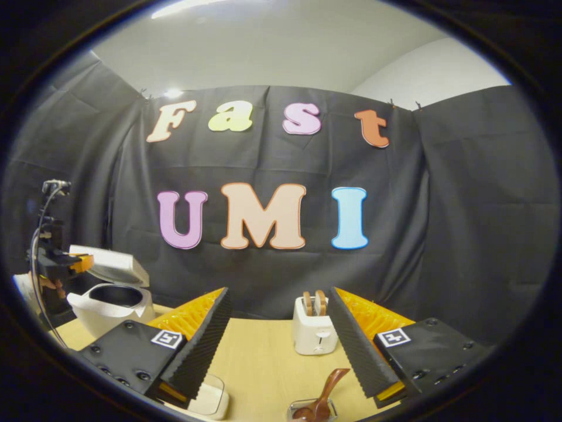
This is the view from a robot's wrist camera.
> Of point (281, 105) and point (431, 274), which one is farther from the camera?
Point (281, 105).
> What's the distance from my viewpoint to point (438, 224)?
68.0 cm.
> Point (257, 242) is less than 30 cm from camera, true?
Nope.
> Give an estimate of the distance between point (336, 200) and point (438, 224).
55.8 cm.
